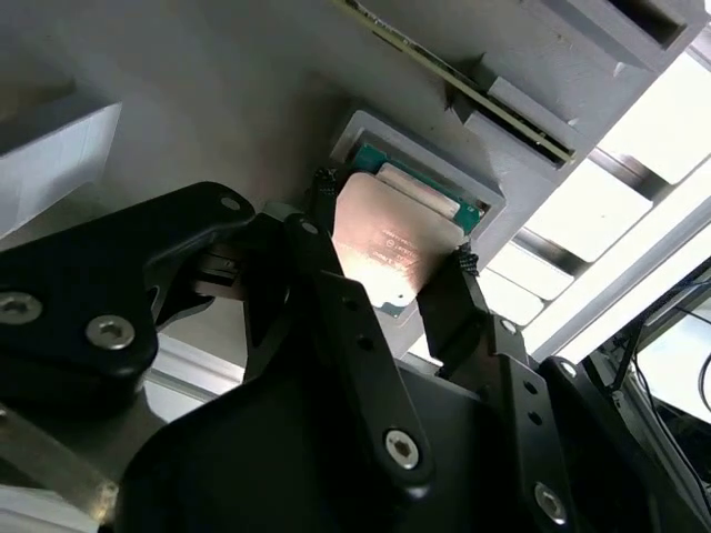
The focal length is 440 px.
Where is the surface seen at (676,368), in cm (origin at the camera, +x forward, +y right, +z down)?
(118.8, 87.9, 28.3)

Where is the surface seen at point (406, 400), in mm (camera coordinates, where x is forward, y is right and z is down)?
(71, 8, 22)

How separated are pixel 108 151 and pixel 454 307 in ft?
0.424

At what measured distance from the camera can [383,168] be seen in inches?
5.34

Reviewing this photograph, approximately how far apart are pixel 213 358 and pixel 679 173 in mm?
210

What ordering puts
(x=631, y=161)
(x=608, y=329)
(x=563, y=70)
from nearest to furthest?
(x=563, y=70) < (x=631, y=161) < (x=608, y=329)

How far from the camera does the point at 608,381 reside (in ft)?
3.207

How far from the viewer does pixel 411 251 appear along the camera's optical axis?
0.144 metres

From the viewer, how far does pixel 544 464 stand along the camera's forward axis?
72 millimetres

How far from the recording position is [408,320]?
7.40 inches

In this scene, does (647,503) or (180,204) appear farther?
(180,204)

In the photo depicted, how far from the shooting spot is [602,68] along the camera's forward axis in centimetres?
12.9

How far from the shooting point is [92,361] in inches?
2.36

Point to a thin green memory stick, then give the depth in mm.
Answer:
(473, 89), 113 mm

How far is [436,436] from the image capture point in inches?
2.92

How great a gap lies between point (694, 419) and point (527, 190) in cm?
172.9

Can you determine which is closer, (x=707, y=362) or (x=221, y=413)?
(x=221, y=413)

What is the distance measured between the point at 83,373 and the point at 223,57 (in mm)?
109
